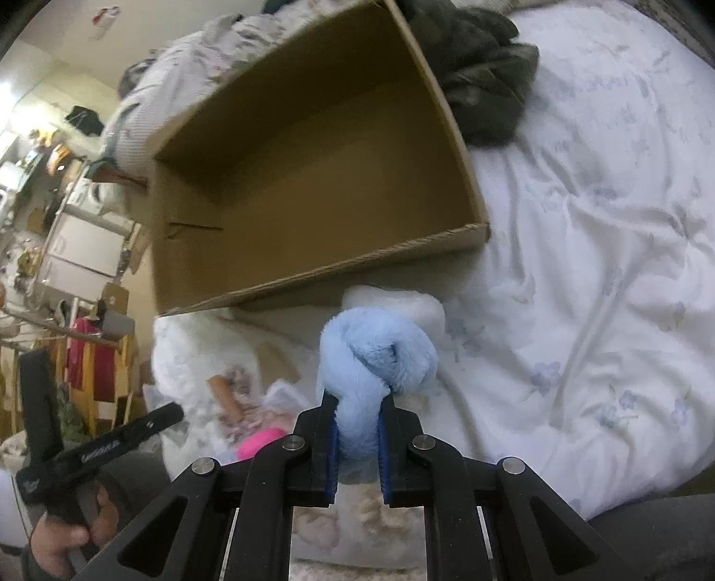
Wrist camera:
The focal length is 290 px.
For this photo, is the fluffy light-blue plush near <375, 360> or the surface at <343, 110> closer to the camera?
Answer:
fluffy light-blue plush near <375, 360>
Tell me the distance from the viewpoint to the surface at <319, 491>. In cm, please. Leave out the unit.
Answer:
6.1
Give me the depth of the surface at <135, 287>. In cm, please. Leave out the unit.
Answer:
170.3
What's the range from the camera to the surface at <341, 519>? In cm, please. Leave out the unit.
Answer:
17.9
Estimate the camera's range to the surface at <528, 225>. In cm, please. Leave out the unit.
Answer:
18.4
